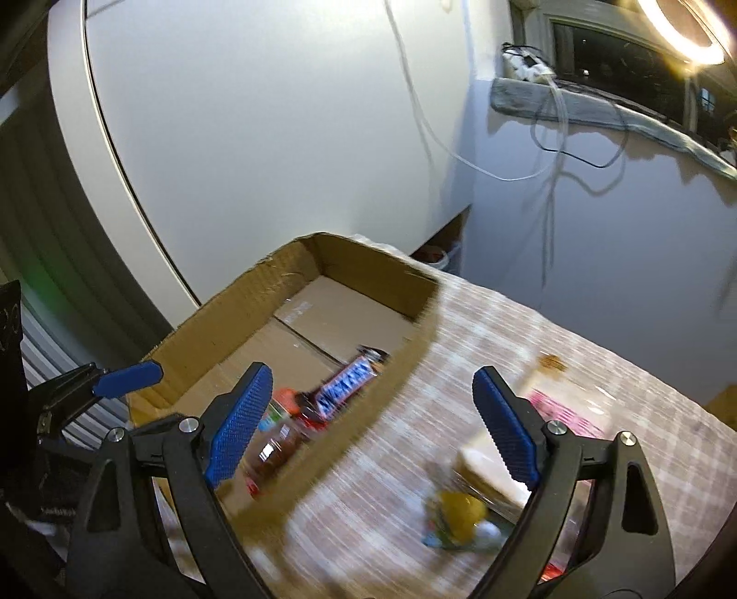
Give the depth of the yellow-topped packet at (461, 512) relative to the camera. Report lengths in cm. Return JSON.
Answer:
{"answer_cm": 12.5}
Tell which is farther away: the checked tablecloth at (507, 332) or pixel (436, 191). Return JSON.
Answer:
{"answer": "pixel (436, 191)"}
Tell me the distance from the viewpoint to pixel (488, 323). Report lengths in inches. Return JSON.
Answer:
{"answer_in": 9.9}
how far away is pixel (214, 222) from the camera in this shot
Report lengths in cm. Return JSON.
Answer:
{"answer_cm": 25.3}
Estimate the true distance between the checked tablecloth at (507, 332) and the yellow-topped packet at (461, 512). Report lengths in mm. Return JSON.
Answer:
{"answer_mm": 165}
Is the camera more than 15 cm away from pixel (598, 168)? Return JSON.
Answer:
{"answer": true}
